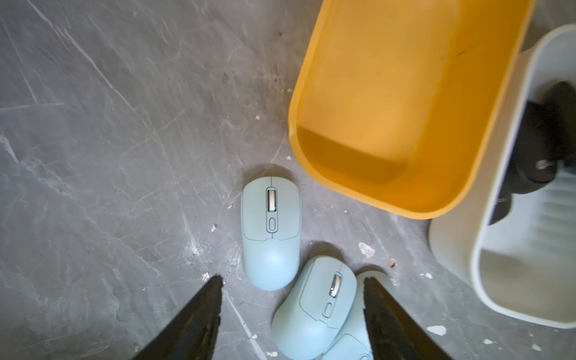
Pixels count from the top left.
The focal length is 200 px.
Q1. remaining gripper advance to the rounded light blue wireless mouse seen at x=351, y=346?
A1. About 41 mm, forward only.

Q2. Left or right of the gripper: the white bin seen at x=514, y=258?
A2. I'm going with right.

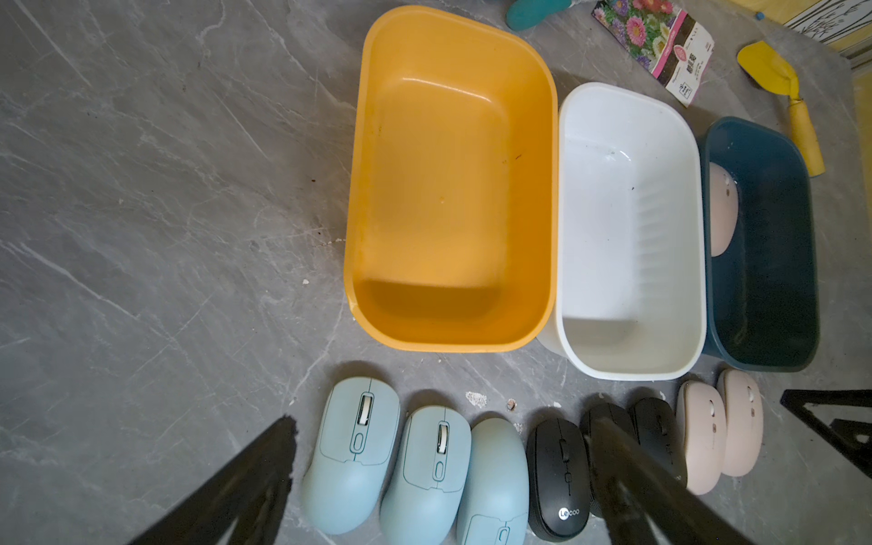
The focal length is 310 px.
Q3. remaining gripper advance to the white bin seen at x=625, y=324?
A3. About 207 mm, forward only.

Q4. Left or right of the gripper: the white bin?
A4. I'm going with right.

